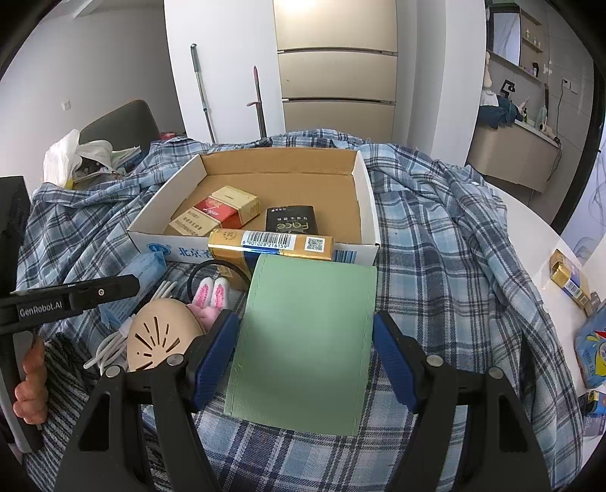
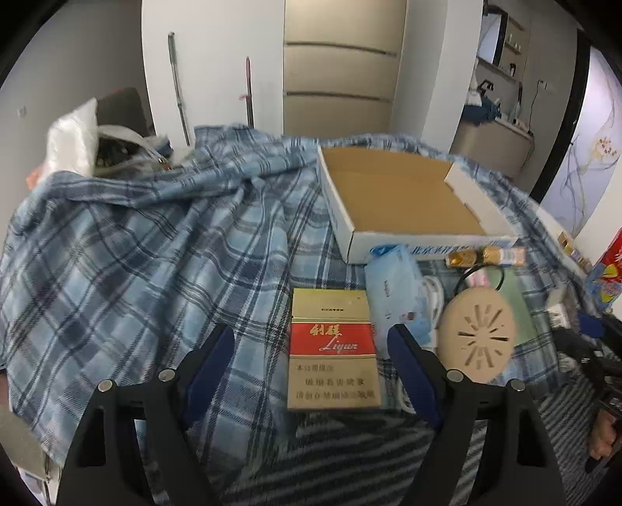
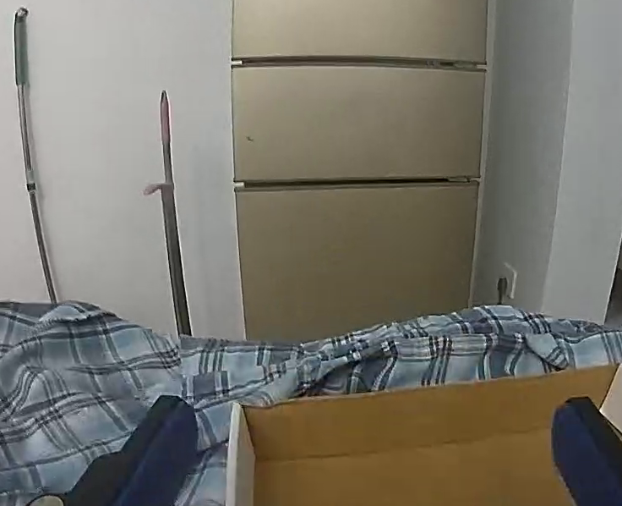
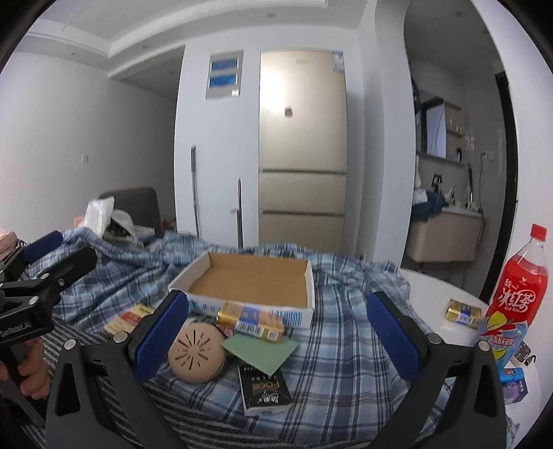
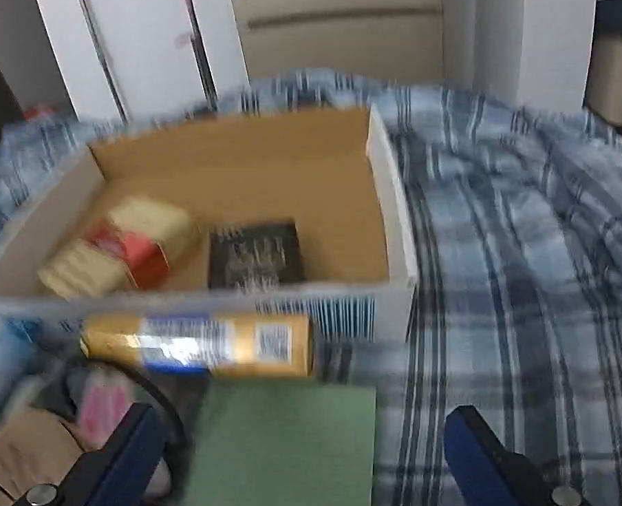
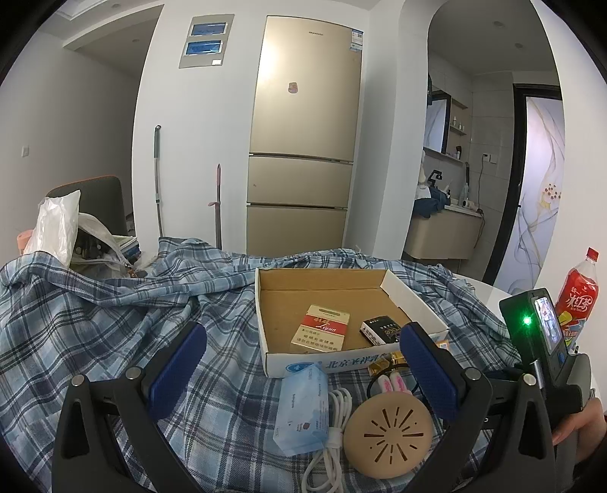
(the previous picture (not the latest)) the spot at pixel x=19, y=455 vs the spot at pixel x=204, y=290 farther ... The spot at pixel x=204, y=290.
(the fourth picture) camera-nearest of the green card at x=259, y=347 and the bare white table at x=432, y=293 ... The green card.
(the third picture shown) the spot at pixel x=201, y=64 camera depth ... 141.6 centimetres.
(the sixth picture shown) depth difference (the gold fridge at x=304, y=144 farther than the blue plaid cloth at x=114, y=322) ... 81.8 centimetres.
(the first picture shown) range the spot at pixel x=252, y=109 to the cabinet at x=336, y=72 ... 81.6 centimetres.
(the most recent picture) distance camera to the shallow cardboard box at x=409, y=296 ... 34.8 centimetres.
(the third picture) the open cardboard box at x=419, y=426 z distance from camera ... 27.7 centimetres.
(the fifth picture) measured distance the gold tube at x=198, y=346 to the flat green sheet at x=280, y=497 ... 6.6 centimetres.
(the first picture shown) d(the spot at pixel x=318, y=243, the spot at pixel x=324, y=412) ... 10.1 centimetres.
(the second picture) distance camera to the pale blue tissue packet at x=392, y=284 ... 17.0 centimetres.
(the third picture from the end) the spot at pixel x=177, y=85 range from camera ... 250.1 centimetres.
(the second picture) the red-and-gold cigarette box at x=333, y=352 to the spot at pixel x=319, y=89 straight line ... 108.9 centimetres.
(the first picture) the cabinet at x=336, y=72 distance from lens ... 77.5 centimetres.
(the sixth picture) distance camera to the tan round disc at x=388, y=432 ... 14.0 centimetres.
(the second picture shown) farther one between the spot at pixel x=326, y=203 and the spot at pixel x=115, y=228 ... The spot at pixel x=326, y=203.
